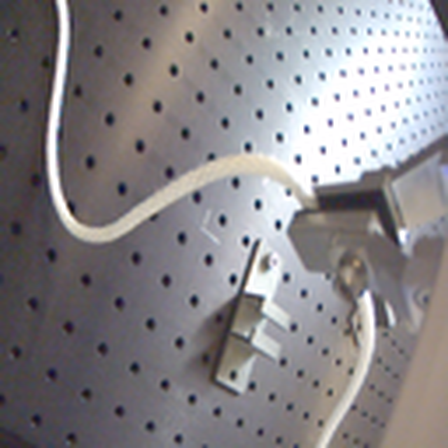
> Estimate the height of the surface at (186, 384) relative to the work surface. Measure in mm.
The surface at (186, 384) is 0mm above the work surface.
